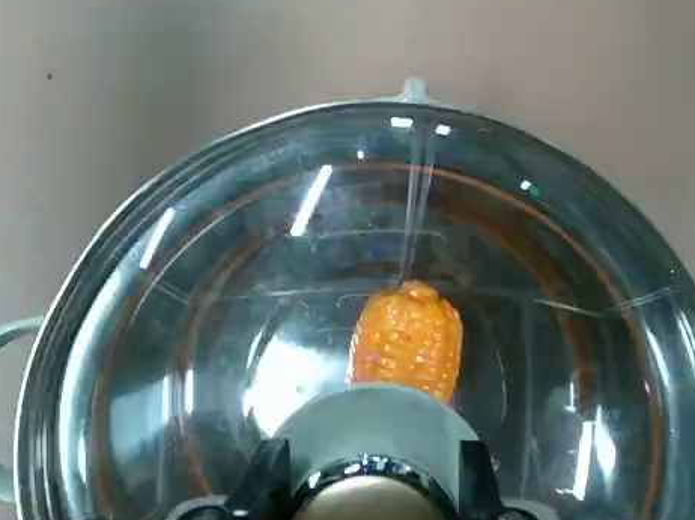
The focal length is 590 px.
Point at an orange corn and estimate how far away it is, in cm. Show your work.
Position in the image: (406, 343)
Opposite edges: (357, 325), (461, 348)
Size in pixels = √((461 - 357)² + (348 - 325)²) = 107 px
Real size ≈ 4.8 cm
Depth = focal length × real size / size in pixels = 590 × 4.8 / 107 = 26.5 cm
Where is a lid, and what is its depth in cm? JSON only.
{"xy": [205, 313], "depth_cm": 23.9}
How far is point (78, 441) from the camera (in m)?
0.206
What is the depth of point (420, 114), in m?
0.206
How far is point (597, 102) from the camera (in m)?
0.324
